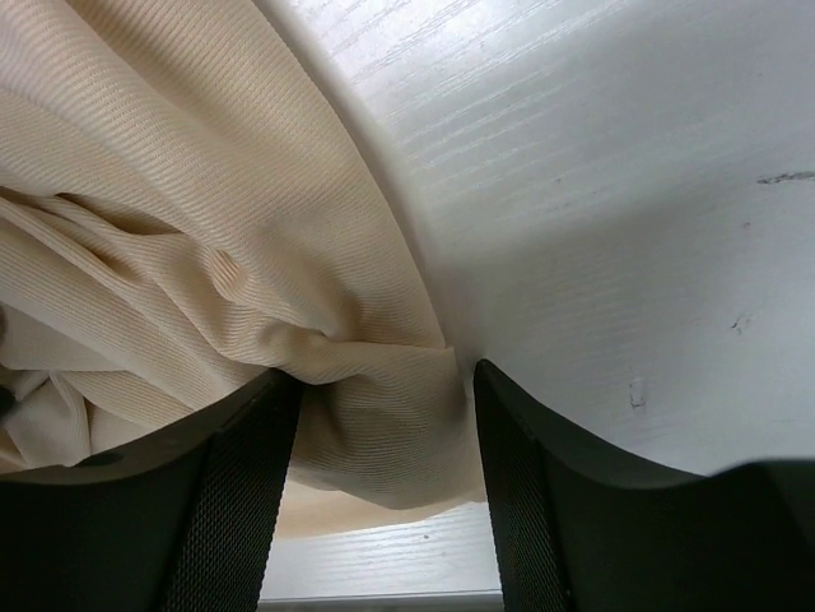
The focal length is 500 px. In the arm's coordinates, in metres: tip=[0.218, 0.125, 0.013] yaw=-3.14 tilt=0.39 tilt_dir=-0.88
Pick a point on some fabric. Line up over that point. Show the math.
Fabric: at (199, 232)
Spot straight below the gripper: (386, 369)
Gap right in the image: about -0.037 m
Gap up in the image: about 0.049 m
Image right, in the arm's axes = (cos(yaw), sin(yaw)) = (cos(-3.14), sin(-3.14)) = (-1.000, -0.002)
Image up, in the arm's axes = (-sin(yaw), cos(yaw)) = (0.002, -1.000)
Move = gap right * image right + gap up * image up = -0.037 * (-1.000, -0.002) + 0.049 * (0.002, -1.000) = (0.037, -0.049) m
New position = tip + move = (0.218, 0.125) + (0.037, -0.049) = (0.255, 0.076) m
Length of the move = sqrt(0.037^2 + (-0.049)^2) = 0.061 m
Lined up already (within 0.02 m)? 0.061 >= 0.02, so no
